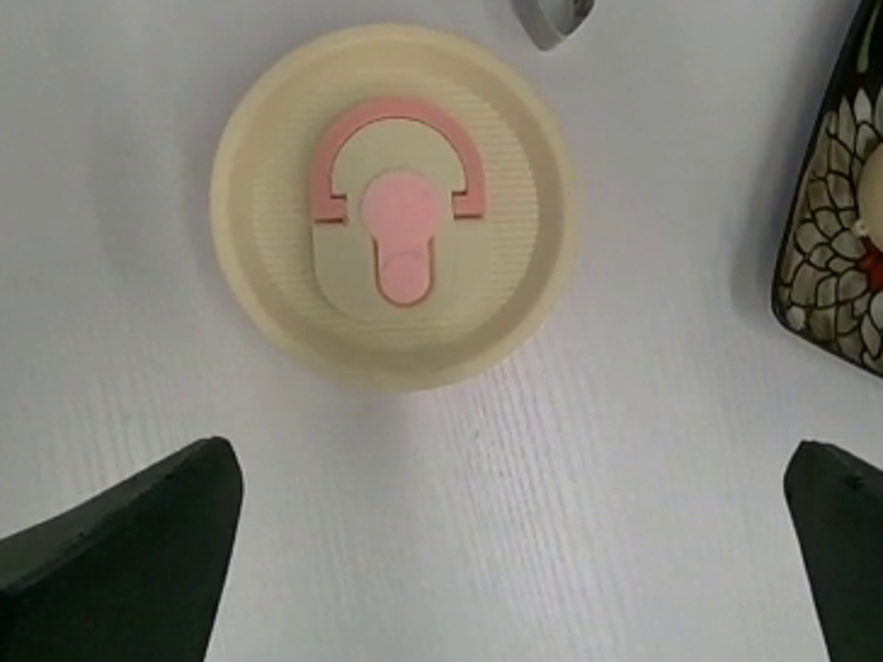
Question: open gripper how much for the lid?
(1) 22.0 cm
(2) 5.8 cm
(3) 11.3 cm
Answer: 3

